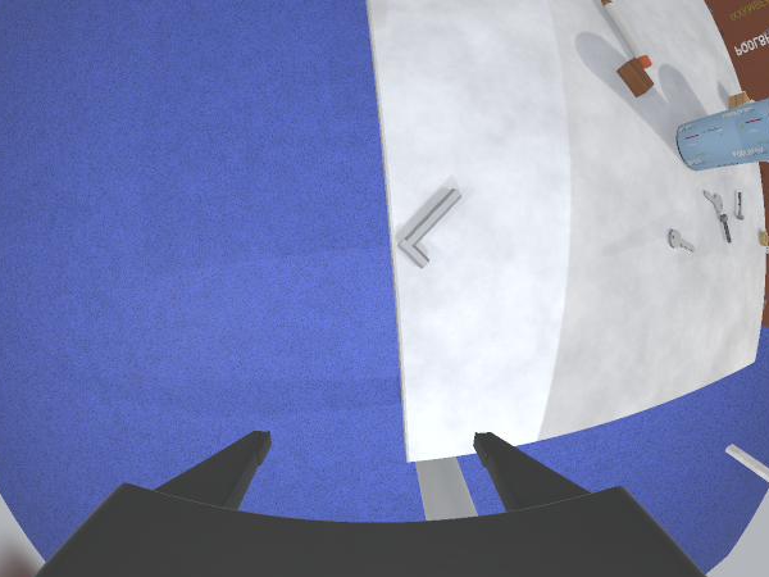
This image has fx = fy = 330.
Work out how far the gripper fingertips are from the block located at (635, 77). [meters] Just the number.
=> 0.371
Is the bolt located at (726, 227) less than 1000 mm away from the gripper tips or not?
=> yes
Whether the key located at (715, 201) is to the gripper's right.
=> yes
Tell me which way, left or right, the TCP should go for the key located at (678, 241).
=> right
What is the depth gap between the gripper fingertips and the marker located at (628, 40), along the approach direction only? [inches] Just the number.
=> 4.5
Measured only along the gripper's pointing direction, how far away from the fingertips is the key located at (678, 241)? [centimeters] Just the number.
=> 12.3
